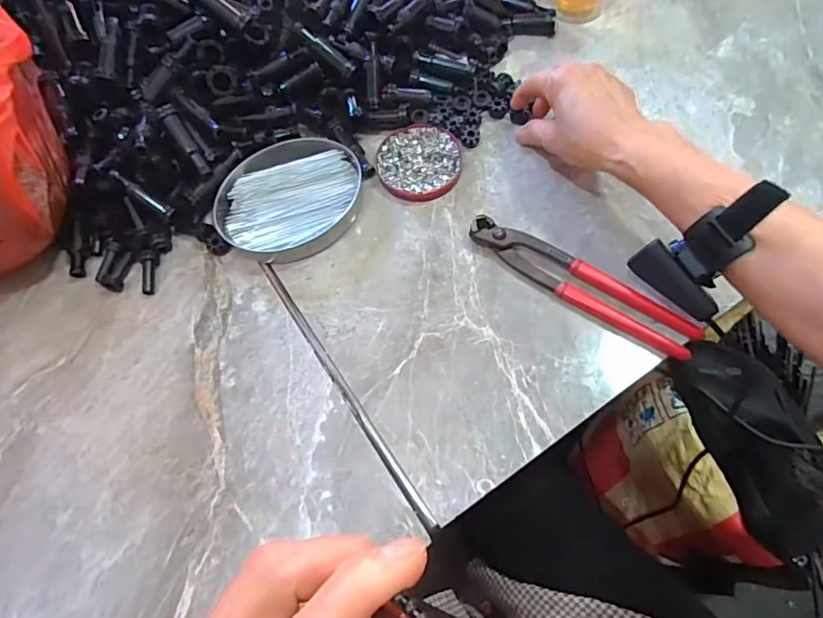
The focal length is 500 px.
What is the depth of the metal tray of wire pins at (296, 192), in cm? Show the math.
Endpoints: (213, 204), (359, 204)
Actual size: about 13.5 cm
Size in the image = 359 - 213 = 146 px
Depth = focal length * actual size / size in the image = 500 * 13.5 / 146 = 46.2 cm
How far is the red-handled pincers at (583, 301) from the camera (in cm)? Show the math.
Endpoints: (469, 229), (690, 352)
Actual size: about 21.0 cm
Size in the image = sqrt((690 - 469)^2 + (352 - 229)^2) = 253 px
Depth = focal length * actual size / size in the image = 500 * 21.0 / 253 = 41.5 cm
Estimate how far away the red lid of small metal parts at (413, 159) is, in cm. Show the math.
Endpoints: (375, 163), (462, 163)
Actual size: about 8.3 cm
Size in the image = 462 - 375 = 87 px
Depth = focal length * actual size / size in the image = 500 * 8.3 / 87 = 47.7 cm
